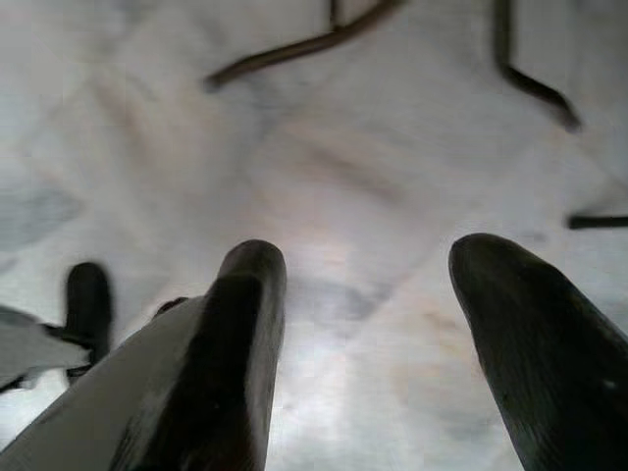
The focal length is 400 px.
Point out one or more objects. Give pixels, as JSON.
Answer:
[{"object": "floor", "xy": [324, 176]}]

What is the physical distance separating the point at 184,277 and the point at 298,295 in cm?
18.0

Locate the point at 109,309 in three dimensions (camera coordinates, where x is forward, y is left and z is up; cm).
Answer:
(53.0, 27.8, -10.6)

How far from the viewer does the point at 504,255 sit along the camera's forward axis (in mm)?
82

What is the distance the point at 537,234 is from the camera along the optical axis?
68.6 cm

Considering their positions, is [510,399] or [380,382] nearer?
[510,399]

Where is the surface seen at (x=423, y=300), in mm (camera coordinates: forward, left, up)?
(645, -174, -114)

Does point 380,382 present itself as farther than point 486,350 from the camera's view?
Yes

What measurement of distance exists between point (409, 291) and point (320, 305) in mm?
147

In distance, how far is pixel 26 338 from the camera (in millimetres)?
415

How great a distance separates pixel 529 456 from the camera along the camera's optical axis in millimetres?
69

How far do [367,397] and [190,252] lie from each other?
0.361 m

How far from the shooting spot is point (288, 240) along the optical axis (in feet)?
2.074

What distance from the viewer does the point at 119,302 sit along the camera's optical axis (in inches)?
24.13

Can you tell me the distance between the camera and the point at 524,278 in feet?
0.239

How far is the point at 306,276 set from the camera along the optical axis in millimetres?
631

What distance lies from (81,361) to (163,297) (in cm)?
14.7

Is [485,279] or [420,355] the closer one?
[485,279]
